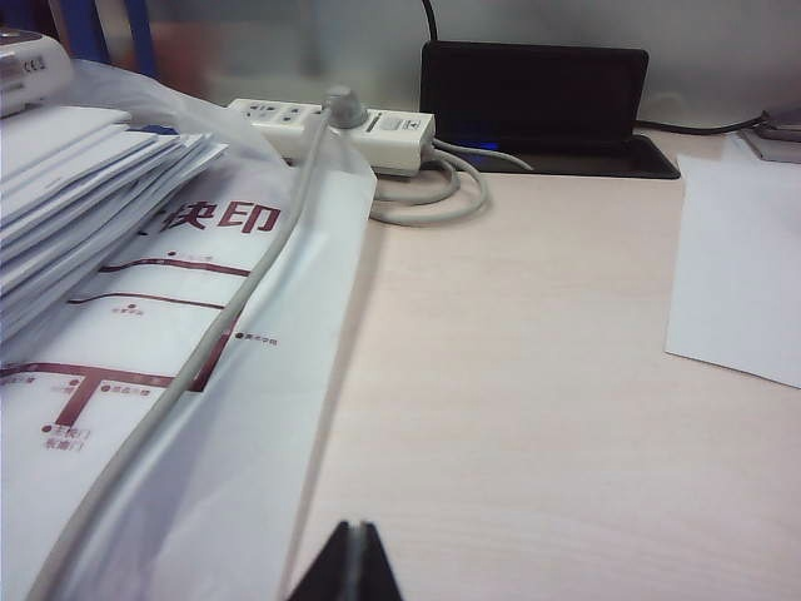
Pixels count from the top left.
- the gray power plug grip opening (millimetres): 28
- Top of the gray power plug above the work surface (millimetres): 69
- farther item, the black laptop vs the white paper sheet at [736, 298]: black laptop
